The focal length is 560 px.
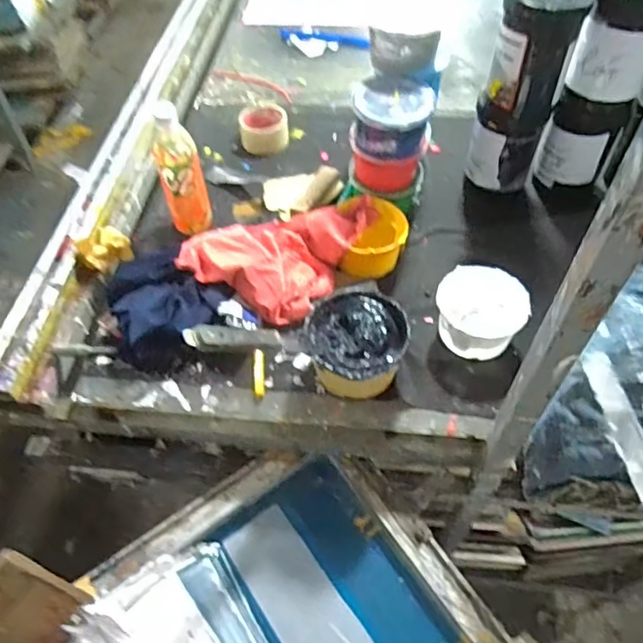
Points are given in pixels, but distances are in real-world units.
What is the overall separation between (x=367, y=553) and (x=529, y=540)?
0.600 m

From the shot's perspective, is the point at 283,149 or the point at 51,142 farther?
the point at 51,142

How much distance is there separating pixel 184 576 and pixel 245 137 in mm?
747

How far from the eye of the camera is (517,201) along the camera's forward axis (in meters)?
0.966

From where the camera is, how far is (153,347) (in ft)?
2.555

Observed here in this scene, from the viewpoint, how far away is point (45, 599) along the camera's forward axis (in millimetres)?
402

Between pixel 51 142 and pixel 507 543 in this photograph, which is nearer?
pixel 507 543

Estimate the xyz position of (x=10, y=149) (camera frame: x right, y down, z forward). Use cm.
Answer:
(-122.8, -67.8, 222.1)

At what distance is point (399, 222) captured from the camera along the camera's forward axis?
0.861 m

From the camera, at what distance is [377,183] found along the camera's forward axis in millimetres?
891

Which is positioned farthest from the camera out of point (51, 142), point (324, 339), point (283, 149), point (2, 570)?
point (51, 142)

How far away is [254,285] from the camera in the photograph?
778 mm

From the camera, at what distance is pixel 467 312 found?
799 mm

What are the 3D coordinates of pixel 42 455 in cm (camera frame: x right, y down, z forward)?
(-40.6, 19.5, 81.6)

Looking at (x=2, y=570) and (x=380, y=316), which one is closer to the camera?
(x=2, y=570)

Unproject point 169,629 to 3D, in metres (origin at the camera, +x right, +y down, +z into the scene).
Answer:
(-0.189, 0.383, 0.697)

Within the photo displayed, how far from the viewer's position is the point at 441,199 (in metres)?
0.978

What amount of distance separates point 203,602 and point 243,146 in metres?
0.766

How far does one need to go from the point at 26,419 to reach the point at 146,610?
30.9cm

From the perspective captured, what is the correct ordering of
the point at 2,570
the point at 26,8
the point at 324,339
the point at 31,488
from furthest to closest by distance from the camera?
1. the point at 26,8
2. the point at 31,488
3. the point at 324,339
4. the point at 2,570

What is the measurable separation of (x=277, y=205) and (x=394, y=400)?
0.401 metres

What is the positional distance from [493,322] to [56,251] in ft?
2.196

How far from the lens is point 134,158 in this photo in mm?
1041
